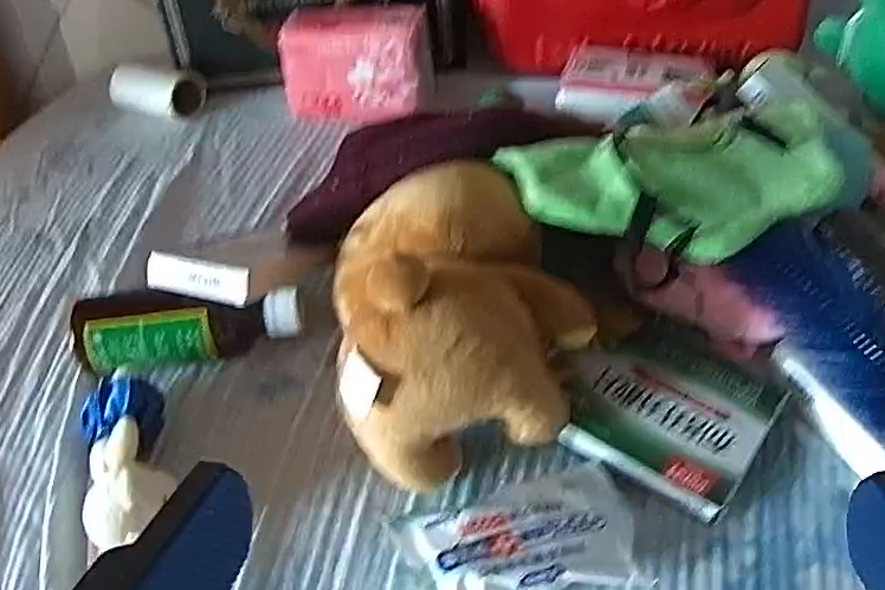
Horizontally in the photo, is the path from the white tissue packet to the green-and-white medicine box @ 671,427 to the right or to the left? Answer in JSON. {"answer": "right"}
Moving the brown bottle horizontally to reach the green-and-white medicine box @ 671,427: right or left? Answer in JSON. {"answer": "right"}
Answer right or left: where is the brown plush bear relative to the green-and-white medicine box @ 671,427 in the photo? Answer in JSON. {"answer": "left"}
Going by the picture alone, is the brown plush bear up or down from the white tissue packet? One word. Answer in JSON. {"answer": "up"}
